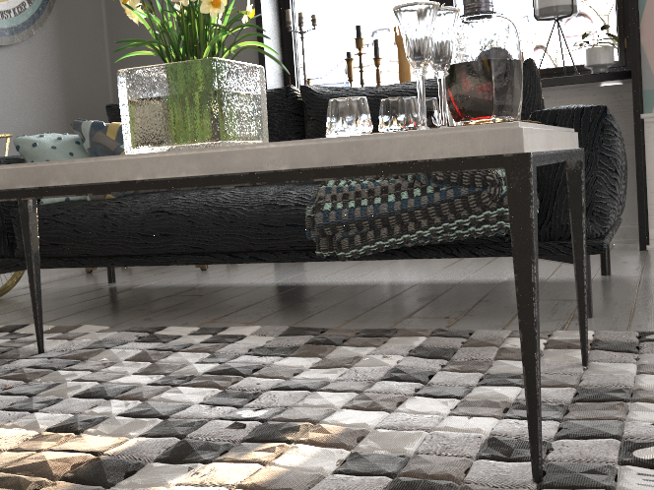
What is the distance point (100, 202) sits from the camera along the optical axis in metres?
3.05

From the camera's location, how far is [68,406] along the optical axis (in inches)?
69.3

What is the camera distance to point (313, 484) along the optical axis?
4.08 feet

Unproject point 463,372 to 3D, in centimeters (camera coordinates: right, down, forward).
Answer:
(29, 27, 187)

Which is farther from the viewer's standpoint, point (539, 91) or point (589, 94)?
point (589, 94)

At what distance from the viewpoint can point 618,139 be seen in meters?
2.42

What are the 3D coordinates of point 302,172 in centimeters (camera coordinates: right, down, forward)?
(-3, -10, 125)

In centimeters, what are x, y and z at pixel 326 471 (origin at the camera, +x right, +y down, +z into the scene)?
(0, 34, 130)

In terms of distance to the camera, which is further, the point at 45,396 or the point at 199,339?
the point at 199,339

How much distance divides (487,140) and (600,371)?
80 cm

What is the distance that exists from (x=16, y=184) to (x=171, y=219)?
4.44 feet

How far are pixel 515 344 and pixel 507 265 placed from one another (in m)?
1.66

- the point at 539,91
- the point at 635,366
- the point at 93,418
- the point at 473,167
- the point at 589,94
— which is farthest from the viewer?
the point at 589,94

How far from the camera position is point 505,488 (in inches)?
46.7

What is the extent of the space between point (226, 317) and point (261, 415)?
126 centimetres

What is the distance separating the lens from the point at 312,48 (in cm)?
3715

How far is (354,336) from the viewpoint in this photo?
230 centimetres

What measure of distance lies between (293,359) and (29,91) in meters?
2.73

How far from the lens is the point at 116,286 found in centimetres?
384

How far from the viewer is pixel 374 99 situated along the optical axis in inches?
123

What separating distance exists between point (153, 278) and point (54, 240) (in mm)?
1097

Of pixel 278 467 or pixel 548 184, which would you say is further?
pixel 548 184

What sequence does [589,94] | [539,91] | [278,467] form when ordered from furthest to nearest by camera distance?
[589,94] → [539,91] → [278,467]
